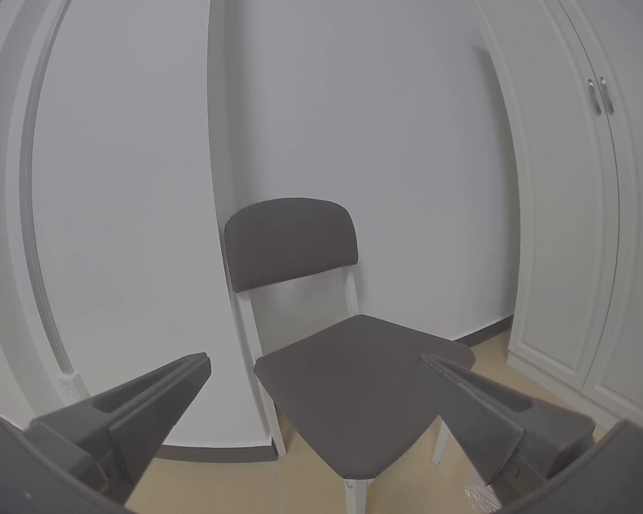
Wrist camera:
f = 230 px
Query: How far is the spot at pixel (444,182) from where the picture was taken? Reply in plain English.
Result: The camera is 85.9 cm from the spot at pixel (444,182).
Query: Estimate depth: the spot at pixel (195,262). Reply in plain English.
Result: Maybe 46.5 cm.
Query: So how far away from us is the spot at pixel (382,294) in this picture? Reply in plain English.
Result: Maybe 88.5 cm.
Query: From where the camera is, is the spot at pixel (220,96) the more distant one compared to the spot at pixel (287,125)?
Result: no
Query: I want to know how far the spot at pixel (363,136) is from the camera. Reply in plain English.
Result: About 76.4 cm from the camera.
